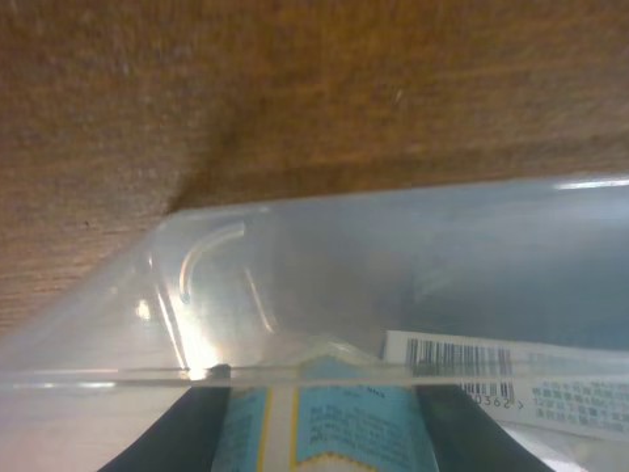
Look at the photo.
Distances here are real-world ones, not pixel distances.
the point at x=574, y=277 to the point at x=212, y=92 dist ... 10.3cm
the point at x=288, y=226 range from camera ... 11.4cm
the point at x=279, y=252 z-depth ... 11.8cm
closest to lens, the point at x=212, y=92 or the point at x=333, y=445 ... the point at x=333, y=445
straight-line distance the point at x=333, y=445 to the point at x=279, y=252 ... 5.9cm
dist the point at x=74, y=37 to the point at x=454, y=185 ... 9.9cm
